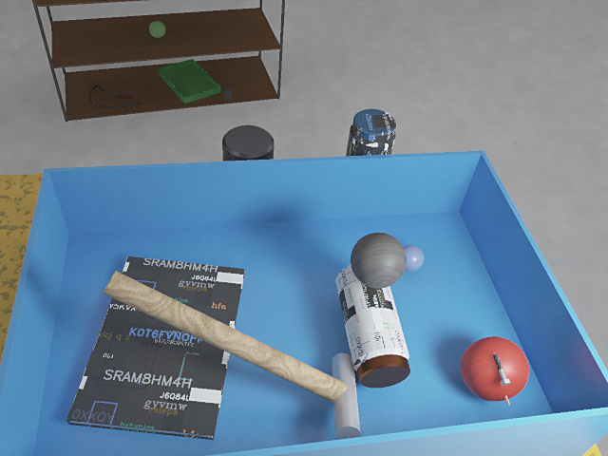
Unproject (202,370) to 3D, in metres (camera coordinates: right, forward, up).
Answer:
(-0.119, 0.680, -0.168)

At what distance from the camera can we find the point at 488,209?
0.818m

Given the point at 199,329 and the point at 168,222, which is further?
the point at 168,222

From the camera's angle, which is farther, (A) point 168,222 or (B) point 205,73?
(B) point 205,73

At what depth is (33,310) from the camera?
2.106 feet

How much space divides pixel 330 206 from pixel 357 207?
0.043m

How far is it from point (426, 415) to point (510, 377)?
106mm

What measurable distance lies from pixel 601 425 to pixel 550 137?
5.905ft

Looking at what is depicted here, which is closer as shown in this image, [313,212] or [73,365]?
[73,365]

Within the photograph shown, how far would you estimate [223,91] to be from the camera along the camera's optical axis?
2.167m

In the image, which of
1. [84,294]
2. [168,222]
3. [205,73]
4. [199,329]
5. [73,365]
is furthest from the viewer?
[205,73]

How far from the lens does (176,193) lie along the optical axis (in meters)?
0.797

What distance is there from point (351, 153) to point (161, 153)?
1257 millimetres

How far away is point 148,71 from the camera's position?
89.26 inches

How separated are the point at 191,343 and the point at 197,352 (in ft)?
0.050

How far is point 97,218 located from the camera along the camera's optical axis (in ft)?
2.656

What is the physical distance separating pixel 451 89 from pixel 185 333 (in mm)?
1932

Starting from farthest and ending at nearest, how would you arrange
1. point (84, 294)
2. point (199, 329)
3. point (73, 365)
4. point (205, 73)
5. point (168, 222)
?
point (205, 73) > point (168, 222) > point (84, 294) > point (73, 365) > point (199, 329)

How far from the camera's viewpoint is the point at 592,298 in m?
1.662

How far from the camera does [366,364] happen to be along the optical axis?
0.656 m

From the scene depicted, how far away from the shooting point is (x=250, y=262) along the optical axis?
2.663 feet

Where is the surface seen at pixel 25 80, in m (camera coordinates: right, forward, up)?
(-1.046, 2.177, 0.554)

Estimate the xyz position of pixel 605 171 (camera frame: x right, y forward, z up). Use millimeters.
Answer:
(1075, 2067, 201)
